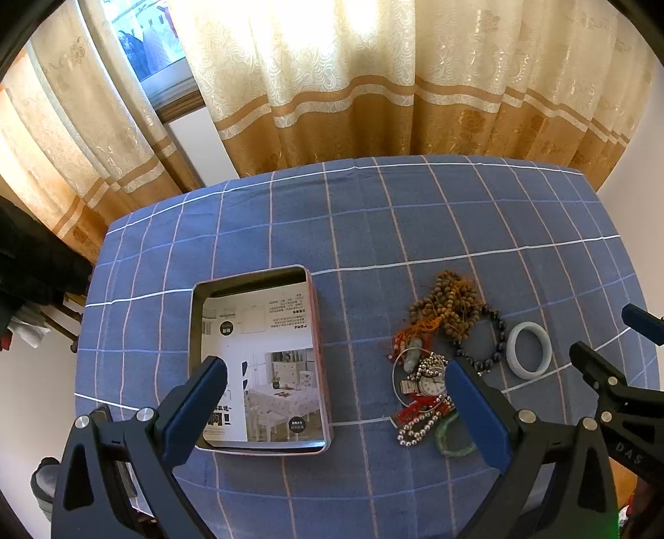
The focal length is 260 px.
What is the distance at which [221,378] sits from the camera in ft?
0.323

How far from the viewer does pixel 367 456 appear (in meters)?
0.224

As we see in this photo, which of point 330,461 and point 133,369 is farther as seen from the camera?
point 133,369

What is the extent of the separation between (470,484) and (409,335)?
19.9 centimetres

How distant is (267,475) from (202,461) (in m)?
0.088

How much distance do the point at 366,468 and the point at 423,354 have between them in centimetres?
14.2

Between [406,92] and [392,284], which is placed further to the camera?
[406,92]

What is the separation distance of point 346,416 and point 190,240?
35.0 centimetres

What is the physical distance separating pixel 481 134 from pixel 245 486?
0.979 m

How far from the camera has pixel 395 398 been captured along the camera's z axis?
0.253 meters

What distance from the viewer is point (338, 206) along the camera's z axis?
0.381 m

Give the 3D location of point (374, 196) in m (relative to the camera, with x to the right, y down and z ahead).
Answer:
(0.064, -0.110, 0.382)

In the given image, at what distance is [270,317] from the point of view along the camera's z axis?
1.025 feet

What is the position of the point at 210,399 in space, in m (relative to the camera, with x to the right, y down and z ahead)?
(-0.049, 0.051, 0.087)

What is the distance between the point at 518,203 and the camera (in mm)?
356

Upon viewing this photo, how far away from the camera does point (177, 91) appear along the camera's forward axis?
1.864ft

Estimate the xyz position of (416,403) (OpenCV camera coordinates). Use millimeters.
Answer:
(86, 136, 233)

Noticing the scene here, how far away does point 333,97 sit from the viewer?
569 mm

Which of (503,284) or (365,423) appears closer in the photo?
(365,423)

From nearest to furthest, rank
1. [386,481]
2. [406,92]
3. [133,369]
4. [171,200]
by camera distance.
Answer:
[386,481] < [133,369] < [171,200] < [406,92]

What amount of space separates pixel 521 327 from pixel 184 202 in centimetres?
57.8

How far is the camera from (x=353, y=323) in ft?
0.983

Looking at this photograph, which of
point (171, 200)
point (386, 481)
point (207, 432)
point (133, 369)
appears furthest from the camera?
point (171, 200)
